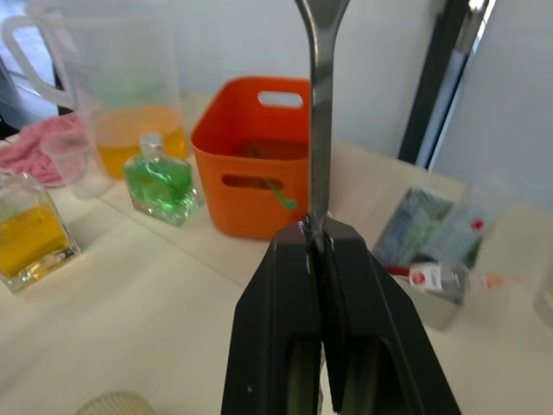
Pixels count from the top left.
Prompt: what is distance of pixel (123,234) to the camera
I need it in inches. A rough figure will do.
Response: It's 19 in away.

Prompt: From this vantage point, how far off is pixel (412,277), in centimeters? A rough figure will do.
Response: 36 cm or so.

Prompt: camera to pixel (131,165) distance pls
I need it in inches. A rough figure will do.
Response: It's about 19 in away.

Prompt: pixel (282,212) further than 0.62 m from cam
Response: No

